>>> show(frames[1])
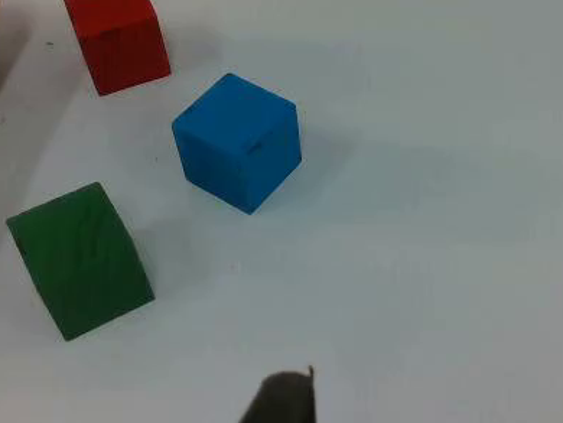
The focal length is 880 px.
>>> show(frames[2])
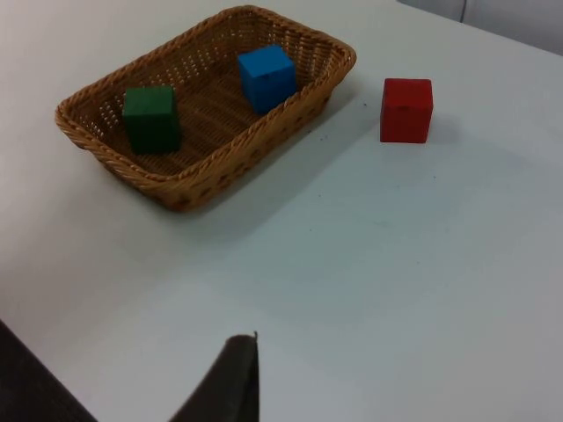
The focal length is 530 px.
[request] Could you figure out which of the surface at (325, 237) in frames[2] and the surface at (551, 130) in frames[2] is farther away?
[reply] the surface at (551, 130) in frames[2]
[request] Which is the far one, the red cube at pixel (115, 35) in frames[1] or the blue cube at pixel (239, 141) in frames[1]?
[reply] the red cube
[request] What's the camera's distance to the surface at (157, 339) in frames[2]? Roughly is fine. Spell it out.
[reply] seventeen inches
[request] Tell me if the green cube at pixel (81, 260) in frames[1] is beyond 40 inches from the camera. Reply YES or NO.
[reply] NO
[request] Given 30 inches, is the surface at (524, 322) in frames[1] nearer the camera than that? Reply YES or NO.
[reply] YES
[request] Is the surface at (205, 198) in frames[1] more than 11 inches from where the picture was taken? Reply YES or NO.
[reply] YES
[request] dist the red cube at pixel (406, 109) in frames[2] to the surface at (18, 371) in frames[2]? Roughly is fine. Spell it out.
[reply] seventeen inches
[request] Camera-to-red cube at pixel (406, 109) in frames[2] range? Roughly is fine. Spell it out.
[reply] twenty-two inches
